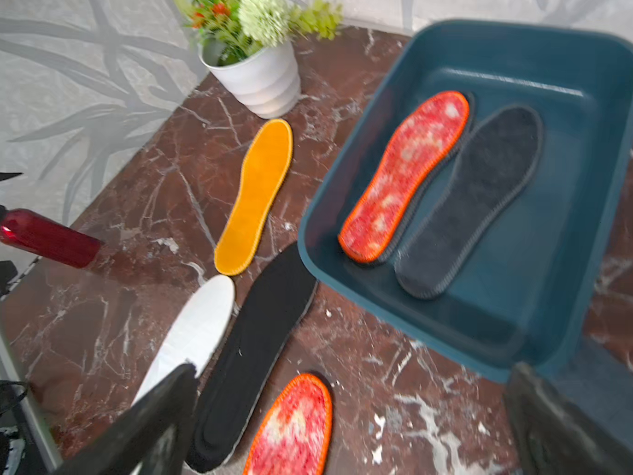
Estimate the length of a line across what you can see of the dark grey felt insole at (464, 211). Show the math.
Physical span ≈ 25.6 cm
Edge pixels: (413, 295), (530, 108)
Apparent span = √((530 − 413)² + (295 − 108)²) = 221 px
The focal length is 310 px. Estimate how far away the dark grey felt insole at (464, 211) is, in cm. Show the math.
Depth = focal length × physical span / apparent span = 310 × 25.6 / 221 = 35.9 cm
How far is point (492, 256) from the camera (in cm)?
32.2
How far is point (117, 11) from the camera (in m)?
0.546
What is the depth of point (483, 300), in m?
0.307
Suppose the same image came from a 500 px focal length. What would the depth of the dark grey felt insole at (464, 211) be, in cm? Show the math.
Depth = focal length × physical span / apparent span = 500 × 25.6 / 221 = 57.9 cm
